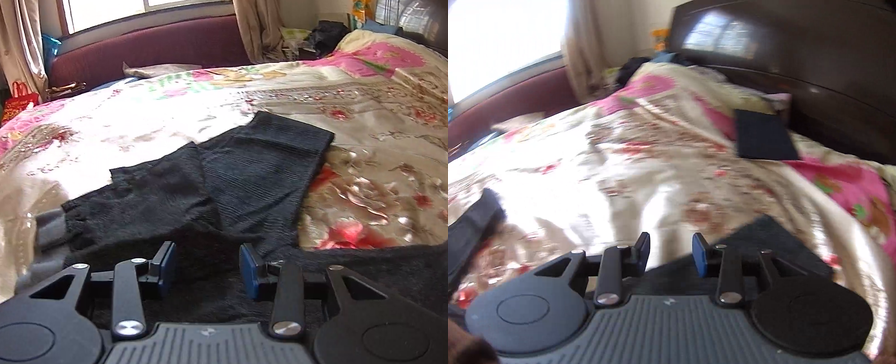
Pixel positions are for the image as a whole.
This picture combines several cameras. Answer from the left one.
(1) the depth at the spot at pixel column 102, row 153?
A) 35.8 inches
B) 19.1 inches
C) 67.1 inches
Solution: B)
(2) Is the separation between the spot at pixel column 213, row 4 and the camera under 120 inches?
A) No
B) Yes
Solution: B)
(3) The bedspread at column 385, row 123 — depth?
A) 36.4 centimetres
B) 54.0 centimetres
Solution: B)
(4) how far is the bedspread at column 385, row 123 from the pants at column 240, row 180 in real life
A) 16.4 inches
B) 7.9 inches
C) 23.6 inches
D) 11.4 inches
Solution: A)
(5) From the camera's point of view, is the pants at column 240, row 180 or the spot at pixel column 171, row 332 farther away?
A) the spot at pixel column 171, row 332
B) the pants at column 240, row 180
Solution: B)
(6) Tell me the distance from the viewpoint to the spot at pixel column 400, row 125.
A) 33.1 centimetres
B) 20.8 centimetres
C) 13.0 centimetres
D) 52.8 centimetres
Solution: D)
